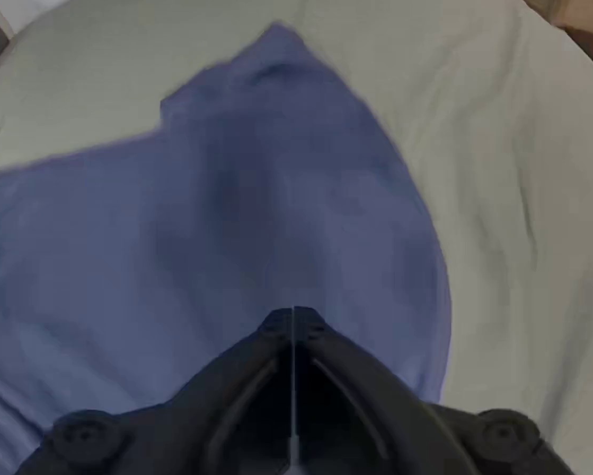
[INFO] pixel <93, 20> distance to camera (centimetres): 41.0
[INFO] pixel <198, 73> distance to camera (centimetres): 27.3
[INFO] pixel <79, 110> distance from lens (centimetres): 29.1
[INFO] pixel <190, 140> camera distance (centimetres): 23.5
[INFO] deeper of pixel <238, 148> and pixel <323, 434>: pixel <238, 148>
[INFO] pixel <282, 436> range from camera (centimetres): 8.6
